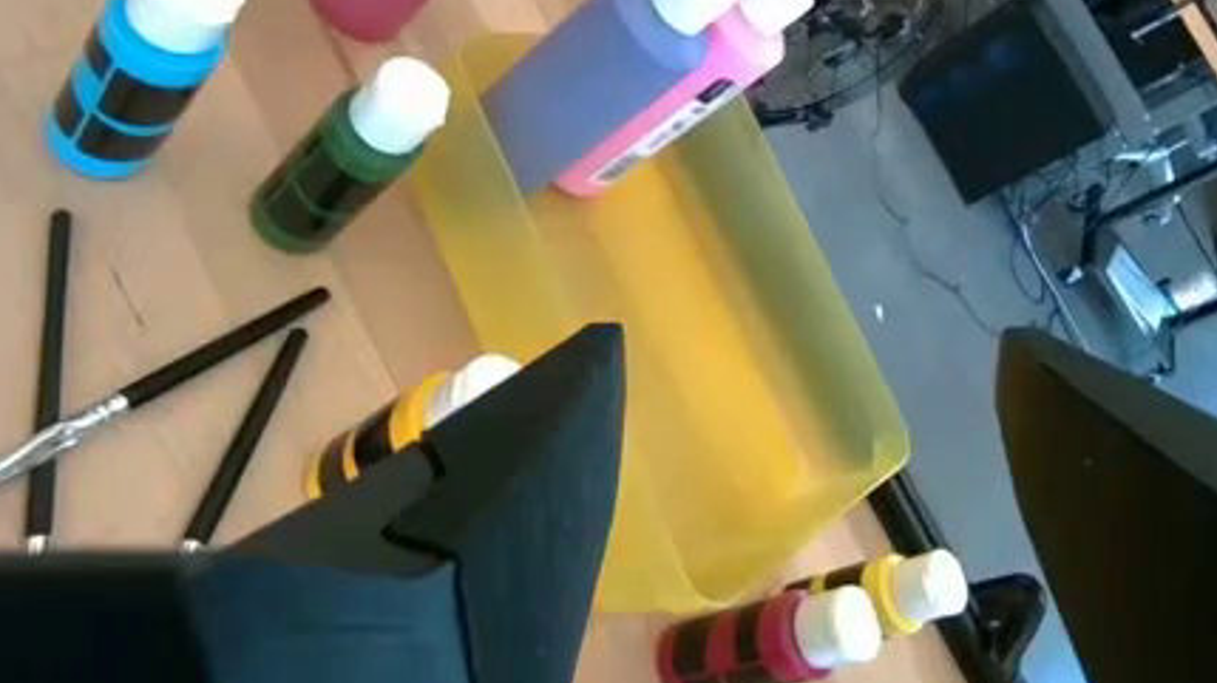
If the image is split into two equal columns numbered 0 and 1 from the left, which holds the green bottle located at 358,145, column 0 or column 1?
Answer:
Column 0.
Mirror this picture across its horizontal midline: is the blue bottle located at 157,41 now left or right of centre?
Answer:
Left.
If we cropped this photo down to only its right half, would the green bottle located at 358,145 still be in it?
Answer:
No.
